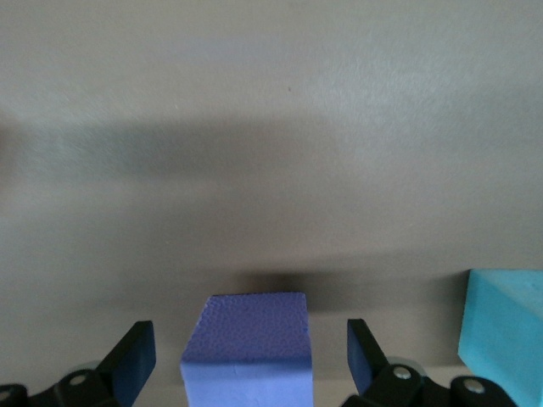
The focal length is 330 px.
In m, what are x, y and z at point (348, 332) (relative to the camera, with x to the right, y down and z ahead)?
(0.033, 0.056, 0.144)

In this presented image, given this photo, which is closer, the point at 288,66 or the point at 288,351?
the point at 288,351

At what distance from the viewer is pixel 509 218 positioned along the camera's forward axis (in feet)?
0.602

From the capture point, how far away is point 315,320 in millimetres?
203

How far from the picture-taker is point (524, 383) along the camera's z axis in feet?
0.482

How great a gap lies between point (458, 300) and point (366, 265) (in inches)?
2.37

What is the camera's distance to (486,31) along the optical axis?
6.42 inches

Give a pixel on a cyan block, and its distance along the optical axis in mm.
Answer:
[501,331], 161 mm

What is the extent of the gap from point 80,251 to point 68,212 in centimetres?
2.5

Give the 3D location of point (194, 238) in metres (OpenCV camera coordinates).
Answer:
(-0.047, 0.020, 0.194)

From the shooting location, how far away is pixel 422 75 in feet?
0.554

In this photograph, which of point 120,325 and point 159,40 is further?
point 120,325

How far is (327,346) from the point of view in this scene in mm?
207

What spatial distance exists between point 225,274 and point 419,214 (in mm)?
118

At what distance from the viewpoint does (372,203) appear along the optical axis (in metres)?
0.185

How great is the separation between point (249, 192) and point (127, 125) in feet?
0.253

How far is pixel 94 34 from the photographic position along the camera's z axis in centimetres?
17.1

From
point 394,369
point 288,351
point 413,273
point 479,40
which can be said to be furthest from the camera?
point 413,273
